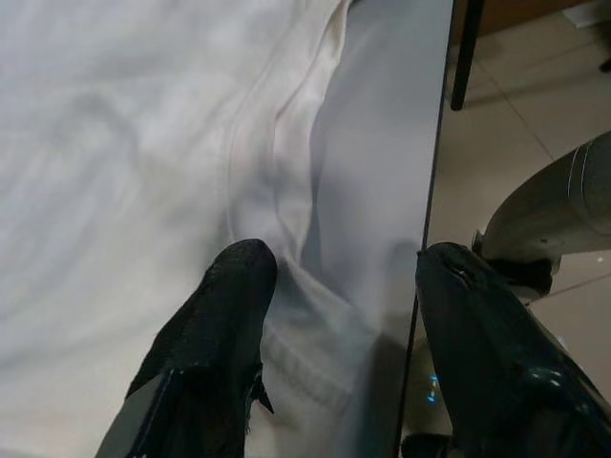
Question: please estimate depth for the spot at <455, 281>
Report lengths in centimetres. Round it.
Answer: It's about 8 cm away.

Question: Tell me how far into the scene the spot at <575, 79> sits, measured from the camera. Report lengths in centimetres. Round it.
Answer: Close to 93 cm.

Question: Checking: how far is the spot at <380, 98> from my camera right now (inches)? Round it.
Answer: I'd estimate 6 in.

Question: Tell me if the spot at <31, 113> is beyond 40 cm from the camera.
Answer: no

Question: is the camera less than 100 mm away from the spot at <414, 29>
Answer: no

